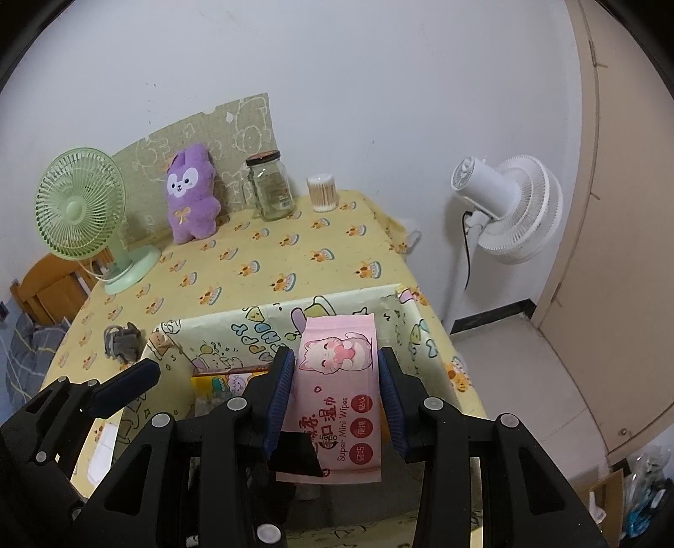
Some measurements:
What's the distance to the patterned storage box located at (219,333) from the camera position? Tell me briefly.
17.2 cm or so.
Which is nearer to us in this shot, pixel (479,210) or pixel (269,154)? Tell me briefly.
Pixel (269,154), I think.
Say whether pixel (365,488) sits closer to the lens than pixel (533,220) does. Write 1 for yes and 0 for no.
1
What is the Euclidean distance between the patterned storage box located at (219,333) and pixel (200,191)? Tell me briefly.
Just about 44.2 cm.
closer to camera: pixel (200,191) or pixel (323,272)? Tell me briefly.
Looks like pixel (323,272).
